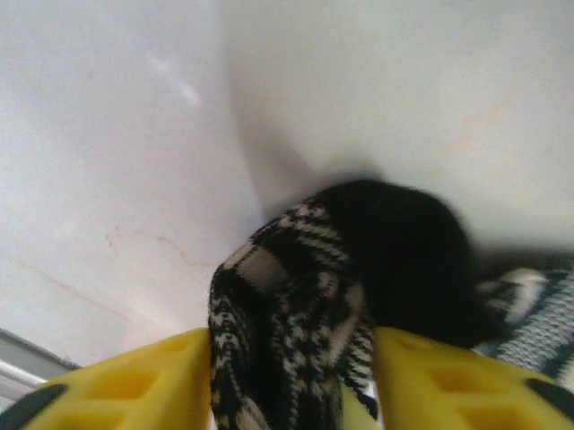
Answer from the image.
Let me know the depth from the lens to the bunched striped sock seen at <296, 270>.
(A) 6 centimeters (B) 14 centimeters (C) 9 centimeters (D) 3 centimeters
(C)
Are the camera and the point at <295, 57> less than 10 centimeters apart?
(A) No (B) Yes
(B)
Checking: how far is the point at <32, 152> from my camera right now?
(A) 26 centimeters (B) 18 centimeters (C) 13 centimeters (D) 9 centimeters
(D)
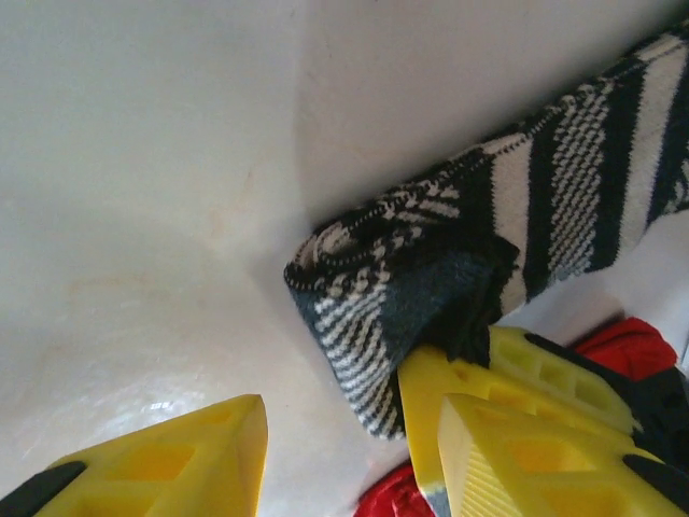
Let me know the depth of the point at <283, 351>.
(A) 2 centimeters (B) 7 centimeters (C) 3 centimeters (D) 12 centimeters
(D)
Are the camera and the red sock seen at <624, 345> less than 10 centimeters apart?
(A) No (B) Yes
(A)
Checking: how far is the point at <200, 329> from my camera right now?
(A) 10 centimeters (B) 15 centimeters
(A)
